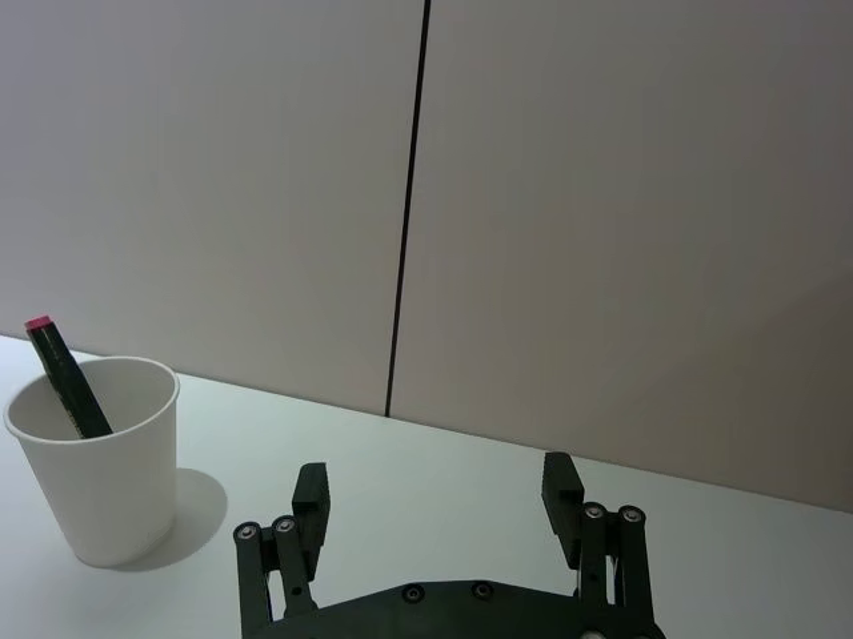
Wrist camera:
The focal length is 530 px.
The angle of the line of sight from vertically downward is 55°.
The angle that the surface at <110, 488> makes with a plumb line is 1°.
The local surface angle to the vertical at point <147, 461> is 3°.
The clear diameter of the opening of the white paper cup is 7.9 centimeters.
